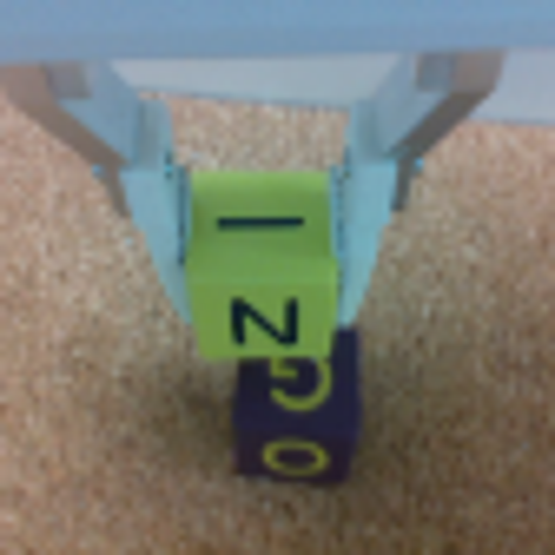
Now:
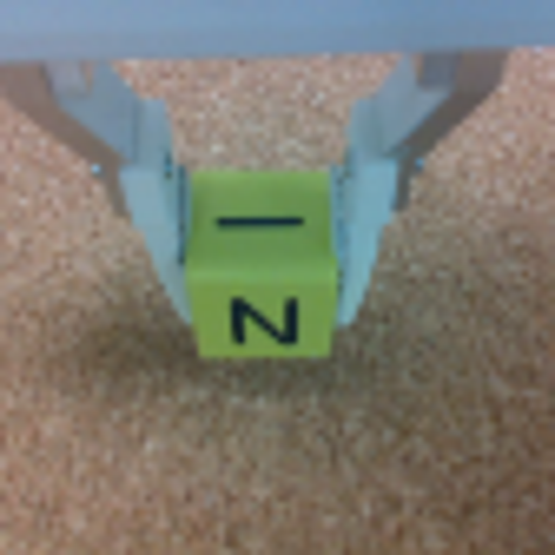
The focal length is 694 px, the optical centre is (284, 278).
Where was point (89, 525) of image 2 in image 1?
out of view
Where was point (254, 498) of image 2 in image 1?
out of view
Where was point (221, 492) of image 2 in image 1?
out of view
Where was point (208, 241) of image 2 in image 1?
moved
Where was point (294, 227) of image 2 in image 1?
moved
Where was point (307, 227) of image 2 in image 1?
moved
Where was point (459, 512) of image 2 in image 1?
out of view
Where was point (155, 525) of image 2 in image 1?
out of view
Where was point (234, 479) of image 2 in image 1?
out of view
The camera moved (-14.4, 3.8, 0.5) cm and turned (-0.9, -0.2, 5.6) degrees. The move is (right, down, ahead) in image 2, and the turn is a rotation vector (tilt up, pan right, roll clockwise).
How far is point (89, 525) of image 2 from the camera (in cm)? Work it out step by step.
In image 1: out of view, so can't triangulate
Depth by eye: about 18.1 cm
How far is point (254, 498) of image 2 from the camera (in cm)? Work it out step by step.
In image 1: out of view, so can't triangulate
Depth by eye: about 18.4 cm
